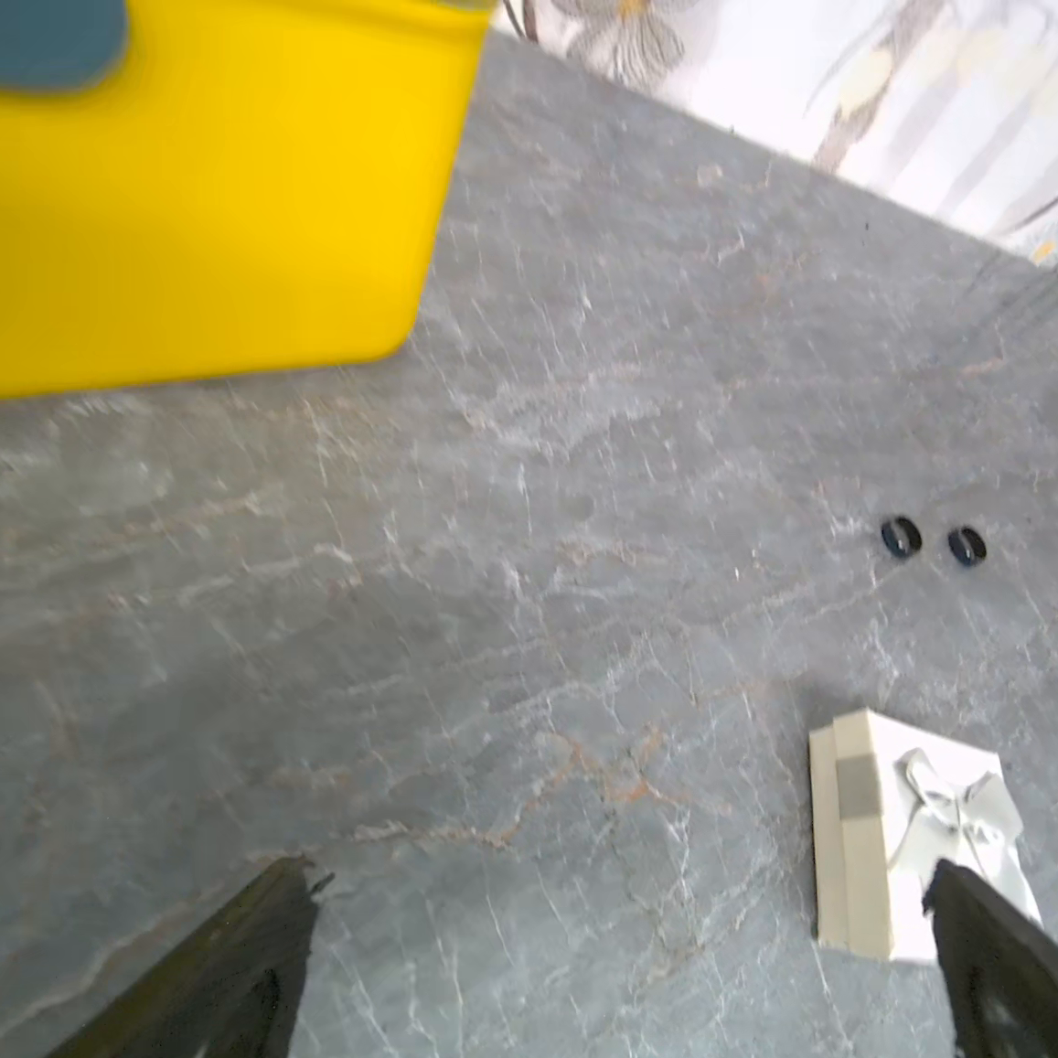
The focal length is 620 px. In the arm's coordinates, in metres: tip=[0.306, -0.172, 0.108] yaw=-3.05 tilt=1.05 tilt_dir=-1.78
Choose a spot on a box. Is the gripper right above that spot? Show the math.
Box: pixel (914, 826)
Where the gripper would land: (454, 896)
Error right in the image ≈ 0.145 m
Error up in the image ≈ 0.020 m
Image right, in the arm's axes = (cos(yaw), sin(yaw)) = (cos(-3.05), sin(-3.05)) = (-0.996, -0.091)
Image up, in the arm's axes = (-sin(yaw), cos(yaw)) = (0.091, -0.996)
Move = error right × image right + error up × image up = 0.145 × (-0.996, -0.091) + 0.020 × (0.091, -0.996) = (-0.143, -0.033) m
Goal = tip + move = (0.306, -0.172) + (-0.143, -0.033) = (0.163, -0.205) m
Distance to move = √((-0.143)² + (-0.033)²) = 0.147 m
Lined up (within 0.02 m)? 0.147 ≥ 0.02, so no
